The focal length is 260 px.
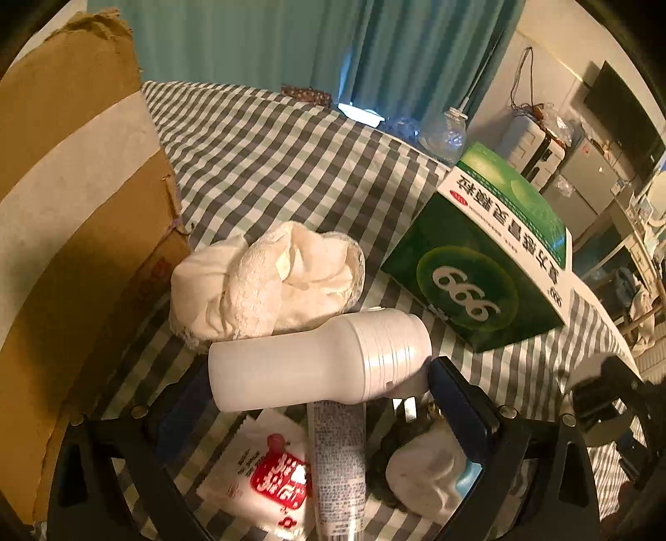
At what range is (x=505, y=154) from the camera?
0.980 meters

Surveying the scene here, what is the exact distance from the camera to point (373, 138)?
19.2cm

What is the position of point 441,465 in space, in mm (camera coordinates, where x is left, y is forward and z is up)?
(-49, 79, -78)

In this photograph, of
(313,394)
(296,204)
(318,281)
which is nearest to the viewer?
(313,394)

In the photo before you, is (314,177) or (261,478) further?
(314,177)

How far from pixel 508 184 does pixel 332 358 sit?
12.5cm

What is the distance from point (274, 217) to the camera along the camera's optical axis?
16.1cm

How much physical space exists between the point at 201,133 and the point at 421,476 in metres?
0.297

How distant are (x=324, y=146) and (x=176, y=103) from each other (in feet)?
0.644

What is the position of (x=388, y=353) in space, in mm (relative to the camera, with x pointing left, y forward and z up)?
(-25, 95, -28)

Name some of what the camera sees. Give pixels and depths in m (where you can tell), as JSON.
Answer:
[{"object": "checkered cloth", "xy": [271, 167], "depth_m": 0.179}, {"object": "white tube", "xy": [339, 458], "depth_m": 0.103}, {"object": "cardboard box", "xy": [71, 233]}, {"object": "green medicine box", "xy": [479, 258], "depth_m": 0.098}, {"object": "crumpled white towel", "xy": [267, 279], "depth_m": 0.109}, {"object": "white plastic bottle", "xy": [316, 362], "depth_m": 0.093}]

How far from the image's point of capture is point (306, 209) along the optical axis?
169 mm

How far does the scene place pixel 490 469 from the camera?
41mm

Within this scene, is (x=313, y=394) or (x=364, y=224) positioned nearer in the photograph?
(x=313, y=394)

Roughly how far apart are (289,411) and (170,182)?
0.402 ft

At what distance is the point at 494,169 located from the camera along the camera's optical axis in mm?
106

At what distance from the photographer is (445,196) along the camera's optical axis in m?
0.091

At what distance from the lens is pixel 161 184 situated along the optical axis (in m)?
0.086
